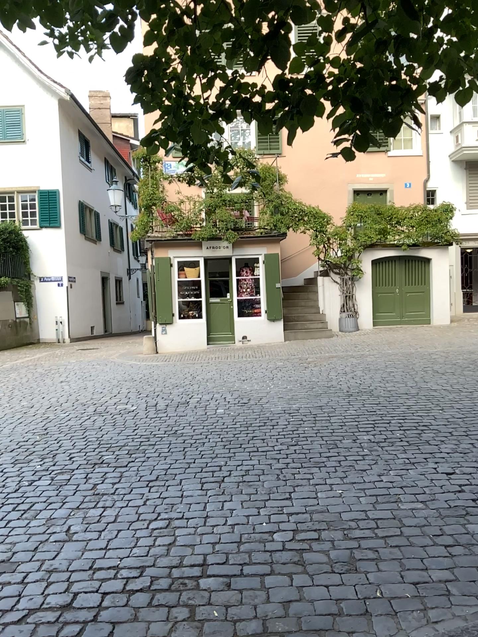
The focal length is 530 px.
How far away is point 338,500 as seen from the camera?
379 centimetres

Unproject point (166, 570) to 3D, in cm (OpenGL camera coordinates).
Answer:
(-41, -142, -297)

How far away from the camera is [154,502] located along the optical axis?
3.90m

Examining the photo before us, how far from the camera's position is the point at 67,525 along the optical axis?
11.8 feet

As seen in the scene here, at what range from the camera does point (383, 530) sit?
10.9ft

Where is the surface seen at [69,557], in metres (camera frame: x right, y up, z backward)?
(-1.01, -1.43, -3.16)

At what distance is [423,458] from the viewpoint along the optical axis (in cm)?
445

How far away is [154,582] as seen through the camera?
2.85 metres

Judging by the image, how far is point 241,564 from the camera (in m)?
3.00

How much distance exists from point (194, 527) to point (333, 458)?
5.21ft

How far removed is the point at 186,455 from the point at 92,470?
2.79 ft

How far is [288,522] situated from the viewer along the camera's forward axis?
3490 millimetres

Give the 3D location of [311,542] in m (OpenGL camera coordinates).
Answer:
(0.43, -1.37, -3.21)

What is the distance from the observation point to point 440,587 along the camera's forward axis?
2.67m
